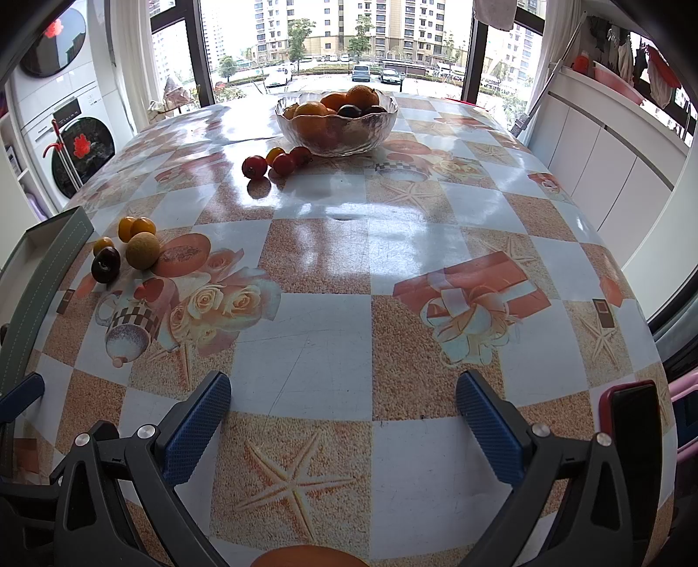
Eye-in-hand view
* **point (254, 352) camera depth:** 12.3 cm.
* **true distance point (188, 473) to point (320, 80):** 381.2 cm.
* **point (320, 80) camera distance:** 258.5 cm.
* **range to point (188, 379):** 11.3 cm.
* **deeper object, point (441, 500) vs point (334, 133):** Point (334, 133).
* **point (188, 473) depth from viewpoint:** 6.3 cm.
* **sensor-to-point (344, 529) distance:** 7.7 cm.
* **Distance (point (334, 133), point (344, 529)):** 26.8 cm.
